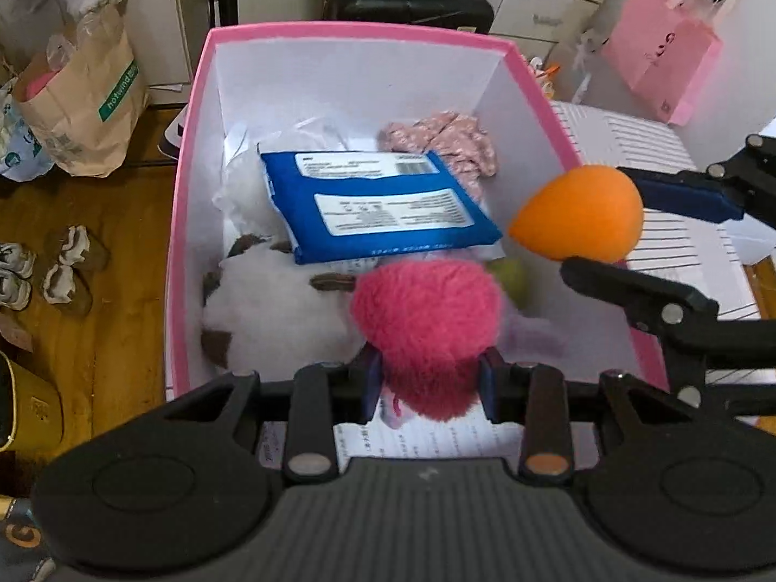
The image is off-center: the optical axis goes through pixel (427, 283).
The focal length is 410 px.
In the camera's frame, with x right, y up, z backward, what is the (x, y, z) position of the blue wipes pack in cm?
(-4.2, 2.5, -20.8)

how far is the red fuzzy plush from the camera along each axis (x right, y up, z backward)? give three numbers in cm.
(0.1, -2.2, -14.0)

